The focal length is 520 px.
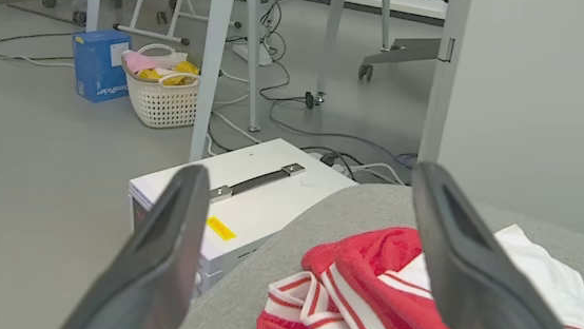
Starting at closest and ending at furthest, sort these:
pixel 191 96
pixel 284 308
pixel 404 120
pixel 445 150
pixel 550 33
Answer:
pixel 284 308 → pixel 550 33 → pixel 445 150 → pixel 191 96 → pixel 404 120

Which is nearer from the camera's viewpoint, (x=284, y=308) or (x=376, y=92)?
(x=284, y=308)

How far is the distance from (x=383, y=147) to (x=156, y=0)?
164.9 cm

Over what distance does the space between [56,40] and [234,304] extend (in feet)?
7.004

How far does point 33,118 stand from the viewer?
1.497 metres

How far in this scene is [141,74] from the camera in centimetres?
144.0

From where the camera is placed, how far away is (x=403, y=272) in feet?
1.099

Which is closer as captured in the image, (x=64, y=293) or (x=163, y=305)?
(x=163, y=305)

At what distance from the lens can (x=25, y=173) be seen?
1.227 meters

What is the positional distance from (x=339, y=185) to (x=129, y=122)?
832 millimetres

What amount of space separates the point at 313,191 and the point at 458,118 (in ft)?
0.871

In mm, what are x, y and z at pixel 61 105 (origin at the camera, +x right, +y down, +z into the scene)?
(-718, -184, 1591)

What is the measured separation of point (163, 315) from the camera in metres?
0.080

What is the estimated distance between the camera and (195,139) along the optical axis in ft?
3.879

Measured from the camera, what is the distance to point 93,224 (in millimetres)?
1066

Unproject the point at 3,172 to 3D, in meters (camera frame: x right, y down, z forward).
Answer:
(-0.690, 0.018, 1.222)

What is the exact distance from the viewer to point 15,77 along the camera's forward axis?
1.793 m

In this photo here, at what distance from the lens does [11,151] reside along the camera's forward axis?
131.8 centimetres

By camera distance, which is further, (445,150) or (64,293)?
(64,293)

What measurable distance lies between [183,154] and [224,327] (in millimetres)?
1025

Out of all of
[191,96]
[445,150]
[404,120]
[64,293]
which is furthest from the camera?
[404,120]

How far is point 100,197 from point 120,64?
1.902 feet

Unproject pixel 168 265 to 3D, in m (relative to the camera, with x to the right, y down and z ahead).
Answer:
(-0.019, 0.016, 0.080)
